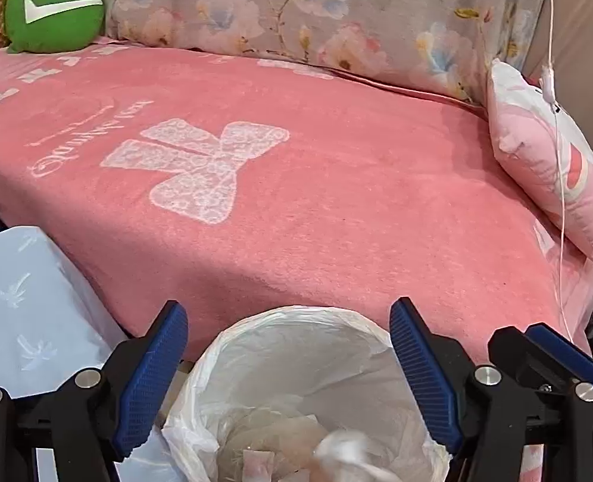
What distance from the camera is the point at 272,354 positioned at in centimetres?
39.8

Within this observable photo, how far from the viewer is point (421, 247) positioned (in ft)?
1.441

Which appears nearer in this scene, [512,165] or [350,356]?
[350,356]

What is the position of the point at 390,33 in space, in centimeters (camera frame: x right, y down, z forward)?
(22.7, -48.8, 75.0)

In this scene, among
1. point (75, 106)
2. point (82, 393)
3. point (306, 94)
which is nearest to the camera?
point (82, 393)

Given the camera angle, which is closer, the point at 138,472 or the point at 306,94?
the point at 138,472

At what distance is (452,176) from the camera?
569mm

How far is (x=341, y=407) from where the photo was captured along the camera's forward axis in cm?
44.8

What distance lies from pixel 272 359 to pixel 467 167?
0.471m

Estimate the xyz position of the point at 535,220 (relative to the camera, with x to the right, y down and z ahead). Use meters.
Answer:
(0.431, -0.028, 0.559)

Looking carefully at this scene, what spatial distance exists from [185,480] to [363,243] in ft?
1.041

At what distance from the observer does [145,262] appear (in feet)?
1.365

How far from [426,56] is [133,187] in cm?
72.3

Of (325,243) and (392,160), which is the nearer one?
(325,243)

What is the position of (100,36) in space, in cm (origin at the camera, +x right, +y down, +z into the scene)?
(-65.1, -66.3, 94.6)

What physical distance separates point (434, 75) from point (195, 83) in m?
0.569

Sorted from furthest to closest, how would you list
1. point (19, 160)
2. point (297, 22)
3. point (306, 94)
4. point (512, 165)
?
point (297, 22), point (306, 94), point (512, 165), point (19, 160)

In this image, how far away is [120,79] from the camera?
27.29 inches

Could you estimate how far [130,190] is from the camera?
421 mm

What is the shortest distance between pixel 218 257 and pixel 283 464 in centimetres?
28.3

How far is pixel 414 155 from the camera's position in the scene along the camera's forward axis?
0.601 m

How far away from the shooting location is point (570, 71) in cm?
62.3

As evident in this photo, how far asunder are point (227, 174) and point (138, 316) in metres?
0.239
